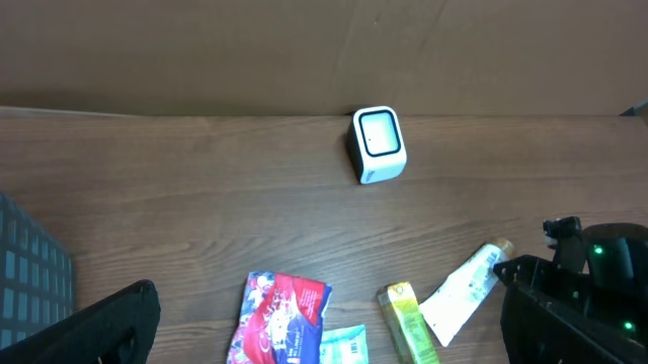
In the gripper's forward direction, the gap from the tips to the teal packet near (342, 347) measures 256 millimetres.
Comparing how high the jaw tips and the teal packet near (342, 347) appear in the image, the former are higher.
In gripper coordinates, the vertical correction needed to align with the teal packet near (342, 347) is 358 millimetres down.
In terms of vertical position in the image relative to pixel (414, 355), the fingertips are further up.
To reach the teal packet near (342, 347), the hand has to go right.
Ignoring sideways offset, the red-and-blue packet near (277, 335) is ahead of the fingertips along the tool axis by 229 millimetres.
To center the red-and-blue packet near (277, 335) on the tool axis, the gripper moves 64 millimetres left and 299 millimetres down.
